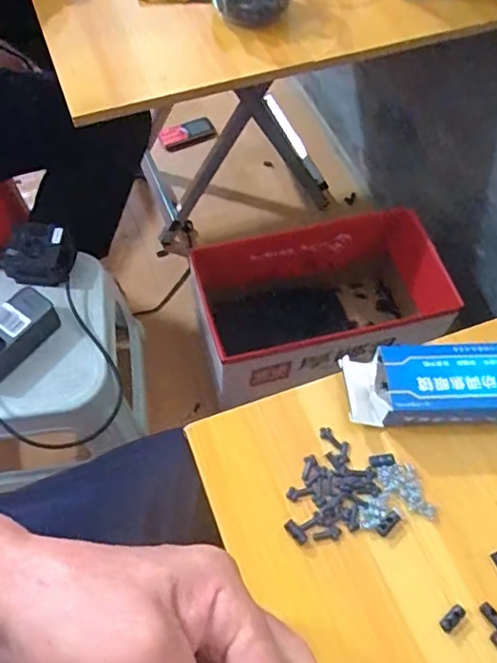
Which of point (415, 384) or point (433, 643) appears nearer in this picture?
point (433, 643)

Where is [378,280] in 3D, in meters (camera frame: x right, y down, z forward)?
(0.241, -0.095, 1.073)

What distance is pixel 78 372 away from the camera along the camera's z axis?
29.10 inches

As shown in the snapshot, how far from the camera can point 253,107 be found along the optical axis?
38.63 inches

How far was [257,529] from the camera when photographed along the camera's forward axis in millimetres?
420

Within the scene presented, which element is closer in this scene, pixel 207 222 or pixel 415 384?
pixel 415 384

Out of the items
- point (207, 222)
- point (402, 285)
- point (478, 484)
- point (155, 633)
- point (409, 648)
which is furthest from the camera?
point (207, 222)

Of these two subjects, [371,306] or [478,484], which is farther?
[371,306]

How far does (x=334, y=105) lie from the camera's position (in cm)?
131.4

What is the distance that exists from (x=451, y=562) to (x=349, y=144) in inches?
44.04

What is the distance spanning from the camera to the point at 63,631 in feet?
0.670

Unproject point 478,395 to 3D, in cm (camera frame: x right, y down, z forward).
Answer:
(17.1, 4.7, 44.0)

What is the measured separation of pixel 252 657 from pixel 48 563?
0.084 meters

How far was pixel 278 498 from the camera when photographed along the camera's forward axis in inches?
16.93

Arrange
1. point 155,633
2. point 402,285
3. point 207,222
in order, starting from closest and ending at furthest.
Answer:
point 155,633, point 402,285, point 207,222

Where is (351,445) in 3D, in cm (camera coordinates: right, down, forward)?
(7.9, 8.8, 45.3)

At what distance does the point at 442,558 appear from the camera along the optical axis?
1.350 ft

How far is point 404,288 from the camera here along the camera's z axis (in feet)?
3.543

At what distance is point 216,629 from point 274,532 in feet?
0.670

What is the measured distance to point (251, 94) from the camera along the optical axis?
95.0 cm

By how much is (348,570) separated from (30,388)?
48.7 centimetres

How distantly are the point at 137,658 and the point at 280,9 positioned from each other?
0.730 metres

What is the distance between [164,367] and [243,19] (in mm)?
665
